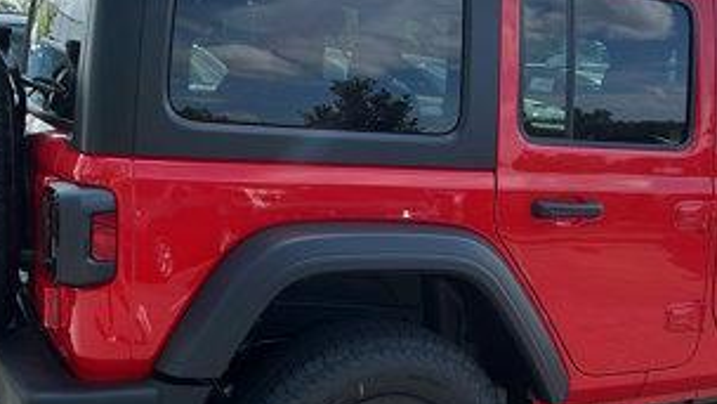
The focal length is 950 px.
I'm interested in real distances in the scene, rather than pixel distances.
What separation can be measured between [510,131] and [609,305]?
639mm

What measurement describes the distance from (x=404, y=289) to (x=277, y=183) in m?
0.60

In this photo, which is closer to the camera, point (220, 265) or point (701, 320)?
point (220, 265)

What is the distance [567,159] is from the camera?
2.79 m

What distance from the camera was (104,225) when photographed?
7.64 feet

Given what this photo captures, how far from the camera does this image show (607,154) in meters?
2.84

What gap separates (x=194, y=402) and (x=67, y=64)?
962 millimetres

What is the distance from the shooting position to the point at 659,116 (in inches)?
117

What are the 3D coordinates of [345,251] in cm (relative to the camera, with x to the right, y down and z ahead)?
(-3, 13, 243)

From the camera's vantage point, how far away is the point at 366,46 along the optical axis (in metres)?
2.61

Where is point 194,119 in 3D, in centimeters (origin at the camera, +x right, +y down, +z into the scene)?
(-39, -20, 242)

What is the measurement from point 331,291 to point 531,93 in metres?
0.83

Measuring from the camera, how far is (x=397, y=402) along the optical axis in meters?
2.59

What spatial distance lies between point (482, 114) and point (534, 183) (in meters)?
0.25

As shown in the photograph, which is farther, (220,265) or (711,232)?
(711,232)

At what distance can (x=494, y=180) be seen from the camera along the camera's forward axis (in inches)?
105

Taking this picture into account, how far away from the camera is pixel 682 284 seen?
116 inches

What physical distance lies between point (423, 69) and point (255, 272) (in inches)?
29.6

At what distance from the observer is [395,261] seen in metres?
2.48

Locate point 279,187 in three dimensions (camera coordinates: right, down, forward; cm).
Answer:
(-19, -3, 245)

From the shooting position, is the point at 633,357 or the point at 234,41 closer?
the point at 234,41
